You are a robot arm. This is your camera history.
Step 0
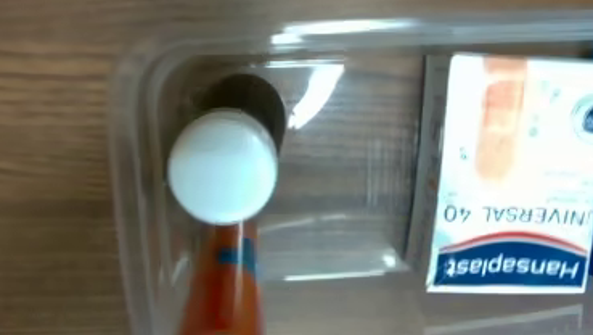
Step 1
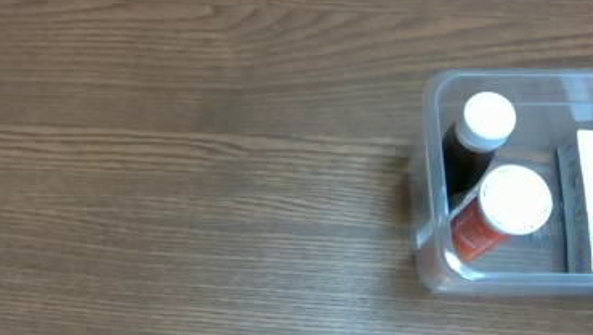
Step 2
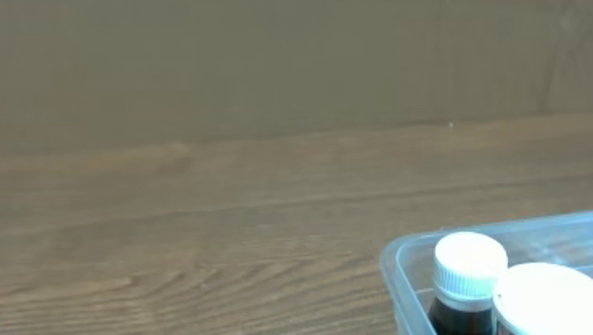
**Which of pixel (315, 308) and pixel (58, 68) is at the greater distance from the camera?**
Pixel (58, 68)

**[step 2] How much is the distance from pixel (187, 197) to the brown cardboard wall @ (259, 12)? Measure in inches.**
Approx. 8.2 inches

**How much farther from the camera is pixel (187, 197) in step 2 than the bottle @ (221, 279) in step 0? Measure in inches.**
12.4 inches

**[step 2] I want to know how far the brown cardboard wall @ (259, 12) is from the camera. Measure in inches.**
Approx. 21.8 inches

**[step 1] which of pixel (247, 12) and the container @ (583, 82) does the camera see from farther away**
Pixel (247, 12)

